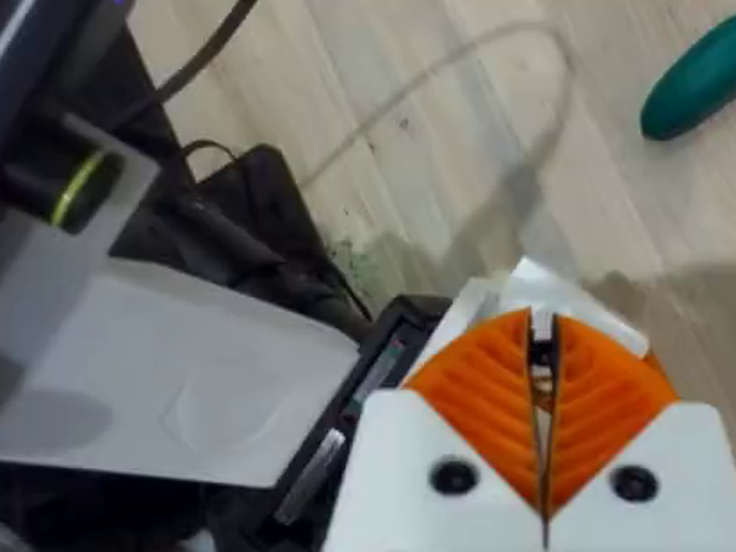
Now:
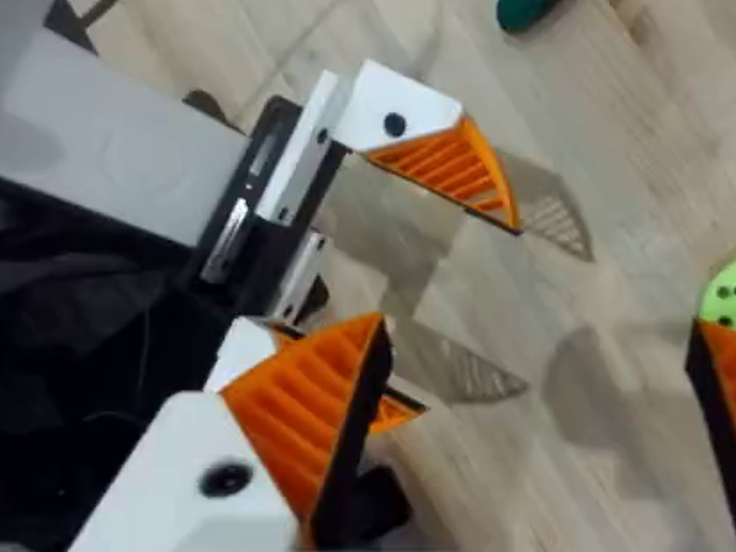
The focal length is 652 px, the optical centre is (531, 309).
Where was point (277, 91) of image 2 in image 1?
[358, 163]
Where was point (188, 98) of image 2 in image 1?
[247, 154]
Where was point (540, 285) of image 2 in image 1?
hidden
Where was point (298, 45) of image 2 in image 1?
[389, 109]
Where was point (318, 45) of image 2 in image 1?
[413, 113]
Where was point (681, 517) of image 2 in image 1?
out of view
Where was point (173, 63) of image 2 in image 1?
[237, 106]
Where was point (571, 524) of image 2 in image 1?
out of view
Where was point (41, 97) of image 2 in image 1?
[91, 350]
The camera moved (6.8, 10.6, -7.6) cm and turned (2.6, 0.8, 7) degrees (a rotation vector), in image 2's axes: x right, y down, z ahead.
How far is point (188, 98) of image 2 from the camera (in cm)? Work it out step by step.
Match in image 1: (247, 154)
Lens distortion: small
Corrected for the turn = (247, 154) rotated by (-2.6, -0.8, -7) degrees = (224, 220)
Shift in y = 220 - 98 = 122 px
Pixels from centre = 220 - 309 = -89 px
Depth = (focal length * move down - pixels from centre * move ahead) / shift = (652 * 10.6 - (-89) * (-7.6)) / 122 = (6911.2 - 676.4) / 122 = 6234.8 / 122 = 51.1 cm
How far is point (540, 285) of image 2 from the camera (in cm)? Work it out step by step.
Match in image 1: hidden, so can't triangulate
Estimated depth ≈ 46.4 cm
